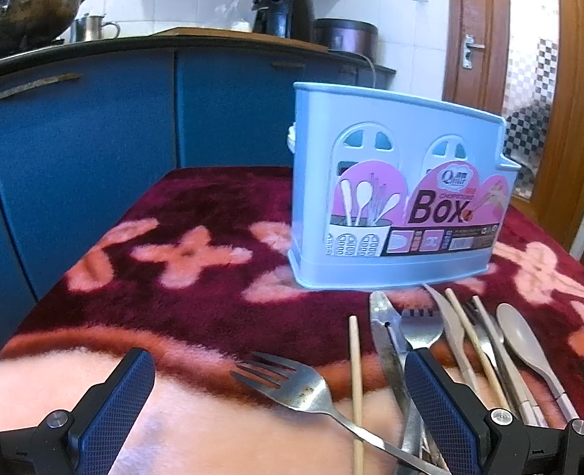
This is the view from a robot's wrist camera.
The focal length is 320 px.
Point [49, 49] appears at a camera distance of 32.4 cm.
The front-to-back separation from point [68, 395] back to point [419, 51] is 117.9 cm.
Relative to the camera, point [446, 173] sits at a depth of 18.9 cm.
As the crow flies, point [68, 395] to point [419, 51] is 172.1 cm.
